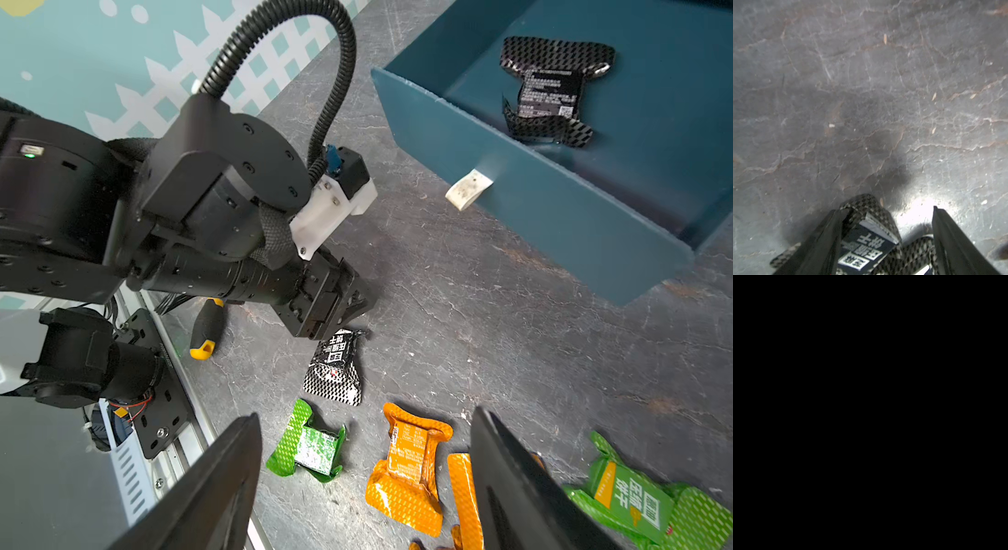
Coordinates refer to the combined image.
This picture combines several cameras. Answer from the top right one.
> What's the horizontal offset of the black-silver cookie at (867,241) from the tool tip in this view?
Left: 0.4 in.
